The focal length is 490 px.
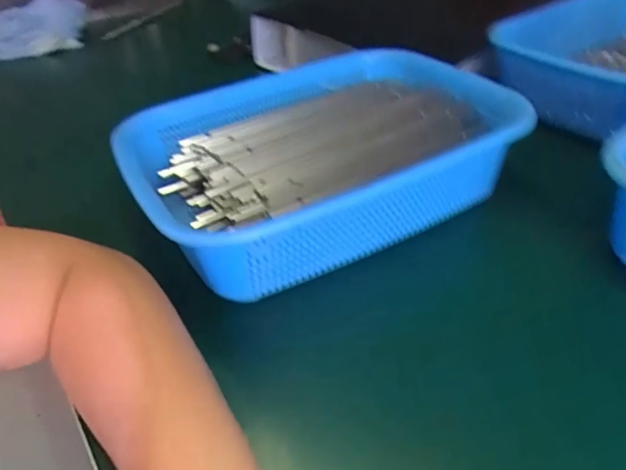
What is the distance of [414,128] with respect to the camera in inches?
15.26

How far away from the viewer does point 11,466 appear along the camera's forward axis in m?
0.527

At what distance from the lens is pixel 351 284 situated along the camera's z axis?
0.356 meters

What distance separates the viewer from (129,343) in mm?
233

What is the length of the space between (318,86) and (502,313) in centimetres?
25.6

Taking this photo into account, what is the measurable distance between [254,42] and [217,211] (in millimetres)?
348

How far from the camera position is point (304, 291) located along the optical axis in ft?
1.121

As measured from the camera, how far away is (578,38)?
0.553 metres

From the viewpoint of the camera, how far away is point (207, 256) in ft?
0.918

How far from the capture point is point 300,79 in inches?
17.52

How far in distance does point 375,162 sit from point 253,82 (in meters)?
0.138

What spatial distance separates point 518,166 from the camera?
41.7cm

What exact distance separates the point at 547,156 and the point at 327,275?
0.218m

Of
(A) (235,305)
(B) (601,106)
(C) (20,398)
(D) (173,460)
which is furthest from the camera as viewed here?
(C) (20,398)

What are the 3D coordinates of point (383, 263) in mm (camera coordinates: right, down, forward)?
(52, 21, 365)

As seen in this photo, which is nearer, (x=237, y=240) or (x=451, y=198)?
(x=237, y=240)

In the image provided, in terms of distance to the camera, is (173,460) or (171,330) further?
(171,330)

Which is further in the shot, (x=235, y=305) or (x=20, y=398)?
(x=20, y=398)

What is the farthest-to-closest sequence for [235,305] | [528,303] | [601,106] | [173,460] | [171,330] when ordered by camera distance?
[601,106], [528,303], [235,305], [171,330], [173,460]

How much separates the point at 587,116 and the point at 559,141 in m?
0.093

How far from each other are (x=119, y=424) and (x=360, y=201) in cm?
17.0

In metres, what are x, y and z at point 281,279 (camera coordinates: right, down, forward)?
(-0.020, 0.029, 0.322)

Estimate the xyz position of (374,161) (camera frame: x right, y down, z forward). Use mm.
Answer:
(48, -57, 386)
